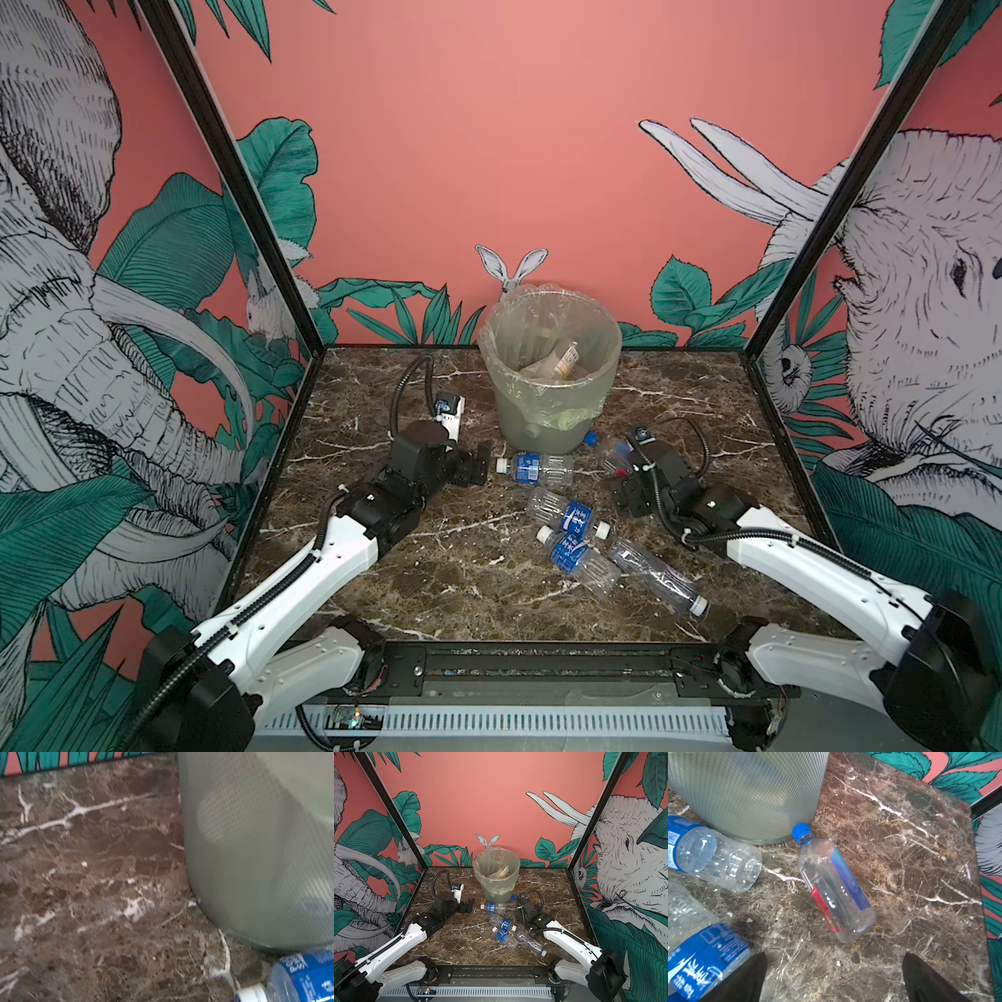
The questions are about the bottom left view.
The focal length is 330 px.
distance from camera to the bin at (x=240, y=799) (m): 0.20
camera range to the point at (x=22, y=914) (m): 0.37
which farther the point at (x=316, y=826) or the point at (x=141, y=939): point at (x=141, y=939)
the point at (x=107, y=963) depth from viewpoint (m): 0.33
the point at (x=297, y=852) vs the point at (x=157, y=970) closest: point at (x=297, y=852)
the bin at (x=240, y=799) → the point at (x=157, y=970) length (m): 0.19
